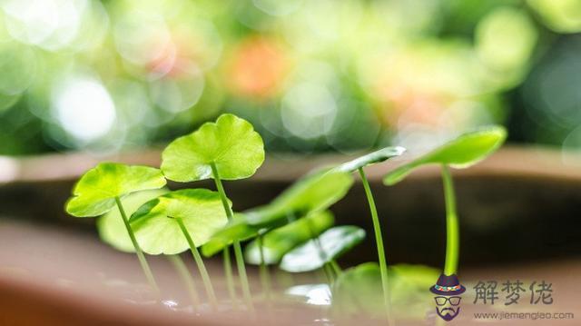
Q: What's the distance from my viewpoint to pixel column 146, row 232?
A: Close to 0.298 meters.
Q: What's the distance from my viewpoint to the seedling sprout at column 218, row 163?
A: Close to 0.293 meters.
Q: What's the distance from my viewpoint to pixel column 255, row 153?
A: Close to 0.287 meters.
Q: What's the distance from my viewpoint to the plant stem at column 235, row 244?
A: Close to 0.291 meters.
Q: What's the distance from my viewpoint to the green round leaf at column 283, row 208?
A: Close to 0.259 meters.
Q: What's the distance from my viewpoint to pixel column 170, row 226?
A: Close to 0.300 meters.
